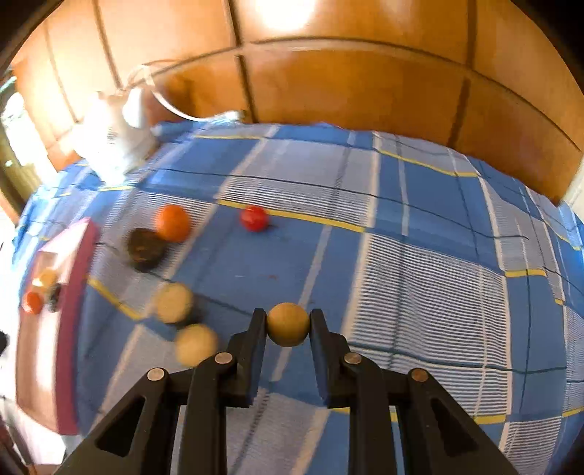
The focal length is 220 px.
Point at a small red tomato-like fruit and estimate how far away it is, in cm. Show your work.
Position in the image: (254, 216)
Opposite edges: (244, 208), (264, 228)
Apparent span = sqrt((264 - 244)^2 + (228 - 208)^2) = 28 px
Real span ≈ 2.8 cm
Distance from the camera = focal length * real span / apparent span = 220 * 2.8 / 28 = 22.0 cm
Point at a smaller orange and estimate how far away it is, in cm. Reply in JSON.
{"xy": [171, 220], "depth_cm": 19.9}
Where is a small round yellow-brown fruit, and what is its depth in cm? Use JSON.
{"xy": [288, 322], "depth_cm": 10.7}
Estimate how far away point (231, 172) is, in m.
0.280
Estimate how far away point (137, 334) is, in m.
0.165
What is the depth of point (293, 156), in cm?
28.7
